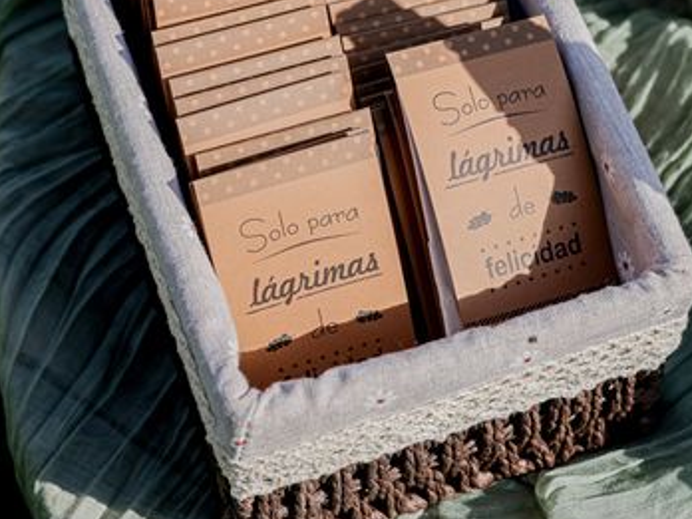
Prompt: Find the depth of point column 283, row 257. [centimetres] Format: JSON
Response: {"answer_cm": 86}

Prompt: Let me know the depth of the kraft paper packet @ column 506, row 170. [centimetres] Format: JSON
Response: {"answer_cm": 88}

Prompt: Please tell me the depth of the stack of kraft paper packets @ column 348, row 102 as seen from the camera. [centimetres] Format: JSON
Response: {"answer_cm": 89}

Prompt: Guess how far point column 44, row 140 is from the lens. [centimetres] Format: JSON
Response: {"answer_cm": 101}

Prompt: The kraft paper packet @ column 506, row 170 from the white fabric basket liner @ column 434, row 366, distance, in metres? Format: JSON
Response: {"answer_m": 0.09}

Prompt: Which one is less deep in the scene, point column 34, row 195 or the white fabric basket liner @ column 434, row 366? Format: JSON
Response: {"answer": "white fabric basket liner @ column 434, row 366"}

